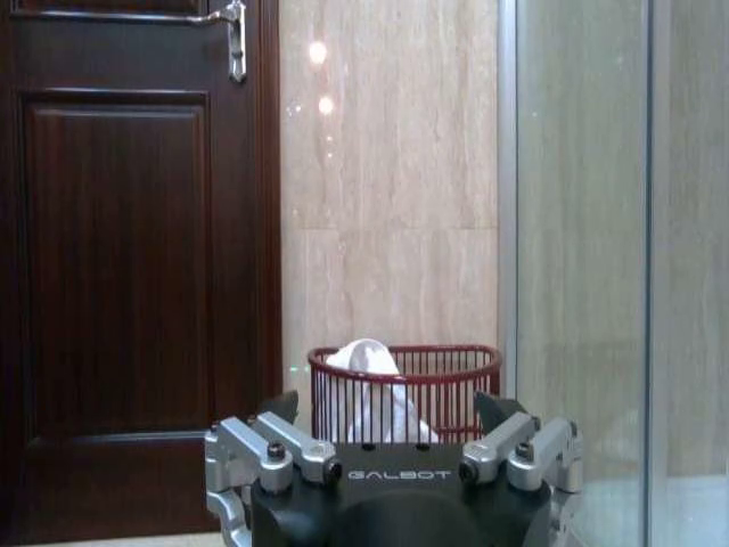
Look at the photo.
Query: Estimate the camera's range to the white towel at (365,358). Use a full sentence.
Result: The camera sees the white towel at (365,358) at a depth of 658 mm.
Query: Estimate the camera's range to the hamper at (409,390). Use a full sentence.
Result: The camera sees the hamper at (409,390) at a depth of 611 mm.
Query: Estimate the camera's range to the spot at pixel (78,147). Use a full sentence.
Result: The camera sees the spot at pixel (78,147) at a depth of 880 mm.
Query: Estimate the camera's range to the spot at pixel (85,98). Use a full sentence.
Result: The camera sees the spot at pixel (85,98) at a depth of 880 mm.
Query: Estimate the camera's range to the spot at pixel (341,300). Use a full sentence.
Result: The camera sees the spot at pixel (341,300) at a depth of 830 mm.
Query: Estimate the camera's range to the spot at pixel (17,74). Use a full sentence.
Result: The camera sees the spot at pixel (17,74) at a depth of 865 mm.
